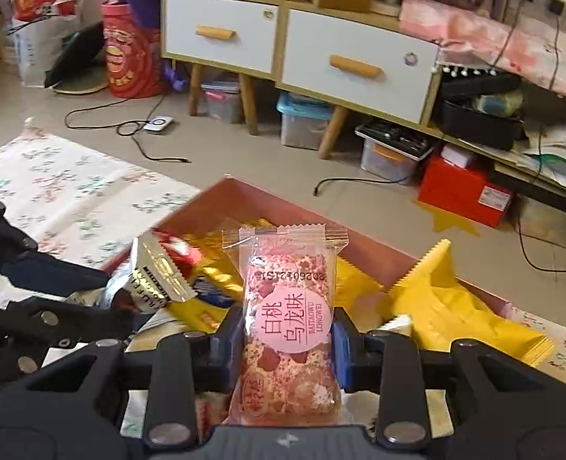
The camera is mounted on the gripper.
The image puts the pink cake bar at column 289, row 332 at a depth of 4.8 in.
Seen from the camera, the spot at pixel column 494, row 377 lies at a depth of 3.0 in.
Relative to the camera, the spot at pixel column 20, row 81 sits at a depth of 56.4 in.
Measured from the camera, the spot at pixel column 423, row 229 is 35.4 in away.
The distance of the pink cake bar at column 289, row 332 from the spot at pixel column 232, row 162 is about 37.1 in.
From the camera's viewpoint, the closer of the spot at pixel column 217, row 274 and the spot at pixel column 232, row 162 is the spot at pixel column 217, row 274.
